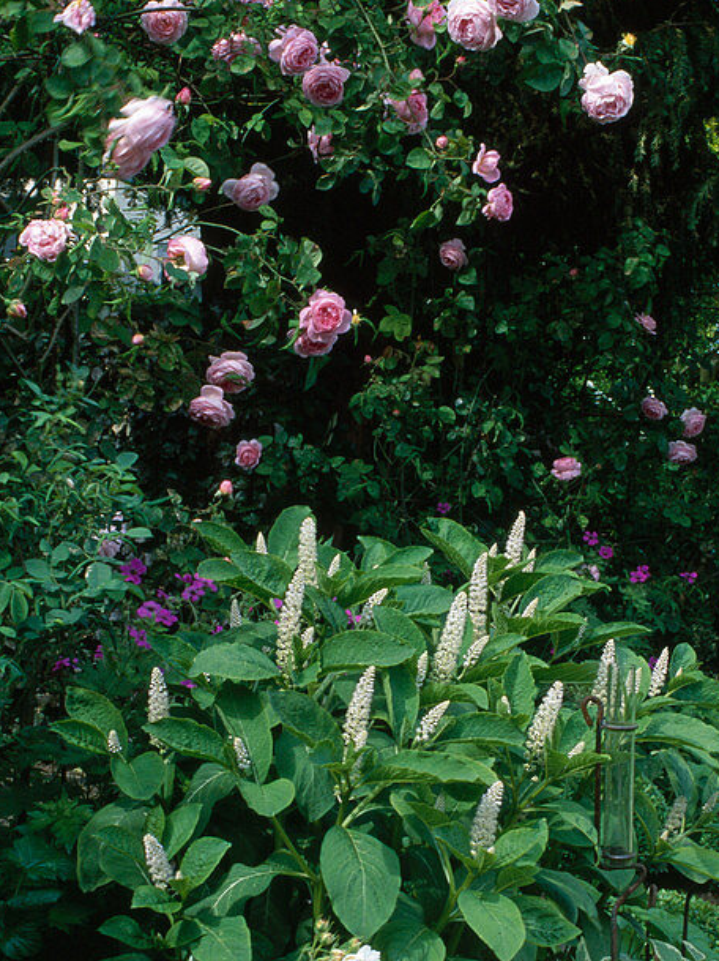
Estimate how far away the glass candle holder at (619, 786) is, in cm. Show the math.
Edge pixels: (618, 723), (617, 869)
Actual size ≈ 21.3 cm
Size in pixels = √((618 - 617)² + (869 - 723)²) = 146 px
Focal length ≈ 1360 px
Depth = focal length · actual size / size in pixels = 1360 · 21.3 / 146 = 198.4 cm
